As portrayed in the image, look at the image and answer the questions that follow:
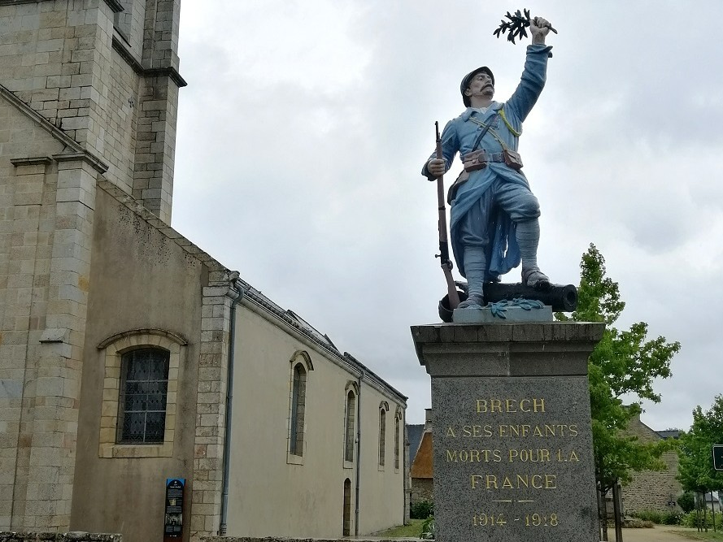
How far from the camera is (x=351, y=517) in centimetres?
2531

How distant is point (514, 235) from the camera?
7748mm

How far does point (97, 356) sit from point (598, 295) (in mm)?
13369

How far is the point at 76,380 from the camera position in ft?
48.3

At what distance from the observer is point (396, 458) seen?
116ft

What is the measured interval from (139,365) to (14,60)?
7.42m

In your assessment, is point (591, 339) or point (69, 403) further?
point (69, 403)

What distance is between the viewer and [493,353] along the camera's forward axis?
6917 mm

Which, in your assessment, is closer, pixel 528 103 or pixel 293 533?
pixel 528 103

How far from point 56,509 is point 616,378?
1398 centimetres

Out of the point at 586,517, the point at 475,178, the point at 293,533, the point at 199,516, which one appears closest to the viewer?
the point at 586,517

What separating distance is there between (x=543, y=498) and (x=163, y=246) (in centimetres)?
1053

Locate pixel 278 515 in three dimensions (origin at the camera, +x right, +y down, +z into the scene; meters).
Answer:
(-1.90, 5.61, 17.75)

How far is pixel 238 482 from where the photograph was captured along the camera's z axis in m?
15.1

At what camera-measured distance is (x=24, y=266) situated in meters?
15.1

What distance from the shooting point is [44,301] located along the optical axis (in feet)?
48.9

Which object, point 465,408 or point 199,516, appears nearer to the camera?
point 465,408

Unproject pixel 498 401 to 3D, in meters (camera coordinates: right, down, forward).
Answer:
(1.20, 1.14, 6.81)

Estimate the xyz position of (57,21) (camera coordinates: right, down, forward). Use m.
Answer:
(-6.68, -5.48, 16.97)

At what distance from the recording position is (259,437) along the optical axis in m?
16.6

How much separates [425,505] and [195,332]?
89.1 feet

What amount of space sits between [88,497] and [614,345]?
528 inches

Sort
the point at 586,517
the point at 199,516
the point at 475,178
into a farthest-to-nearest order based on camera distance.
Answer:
1. the point at 199,516
2. the point at 475,178
3. the point at 586,517
